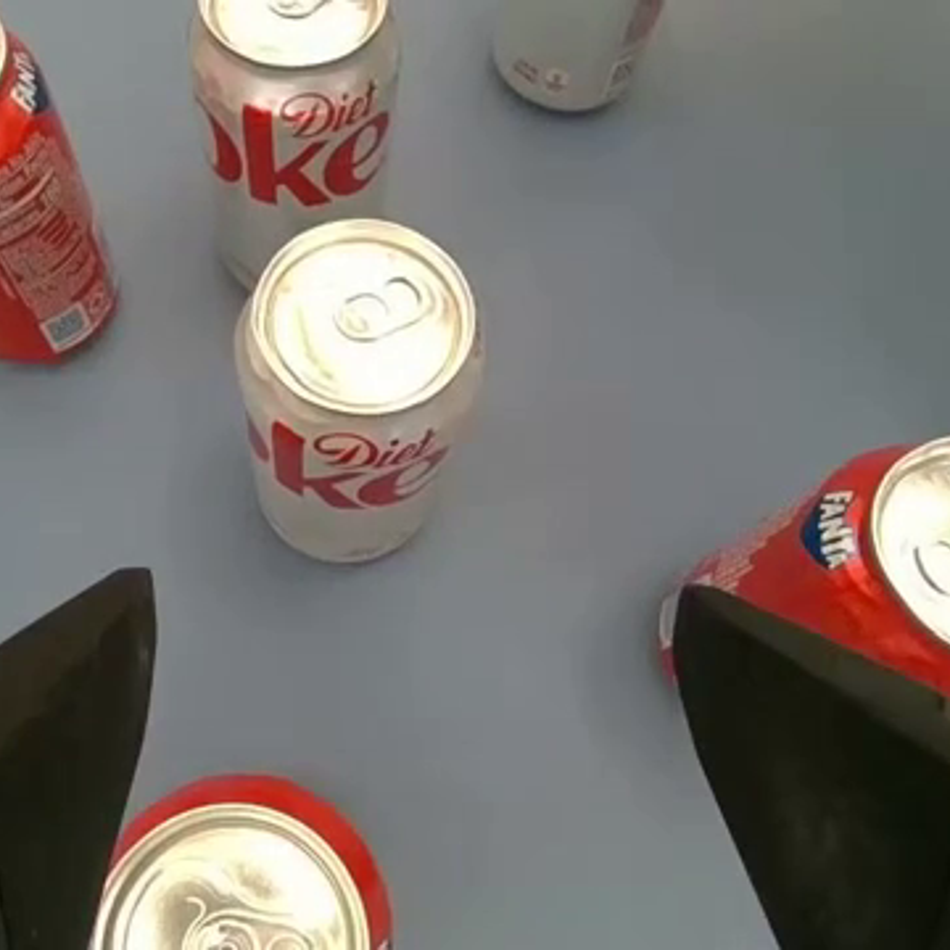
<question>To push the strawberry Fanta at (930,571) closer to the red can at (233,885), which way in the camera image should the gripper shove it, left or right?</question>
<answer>Left</answer>
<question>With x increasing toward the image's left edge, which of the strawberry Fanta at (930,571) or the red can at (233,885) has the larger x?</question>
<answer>The red can</answer>
